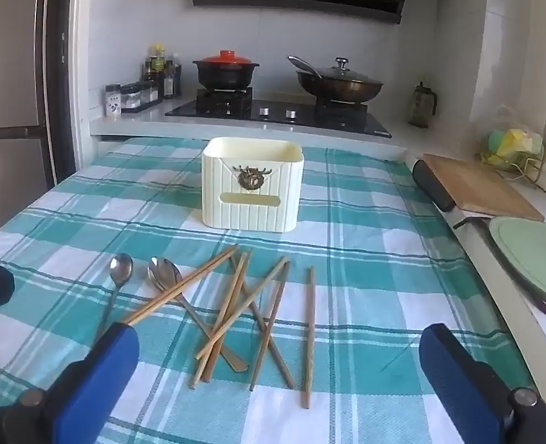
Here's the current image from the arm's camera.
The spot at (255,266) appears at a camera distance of 48.1 centimetres.
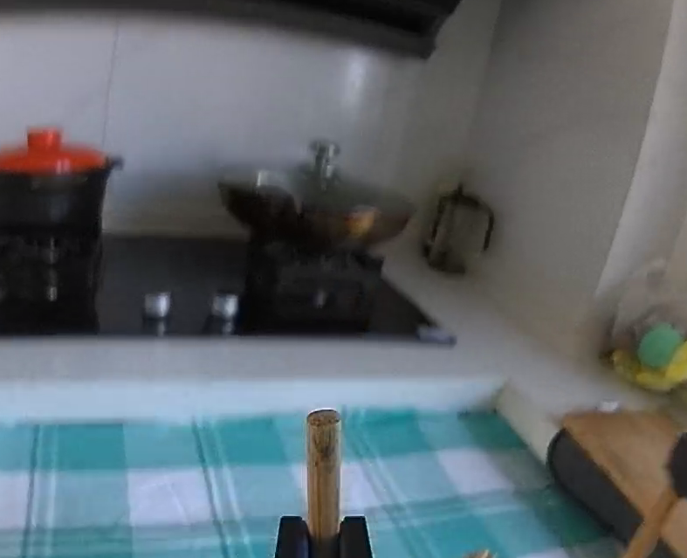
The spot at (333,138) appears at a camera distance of 111.1 centimetres.
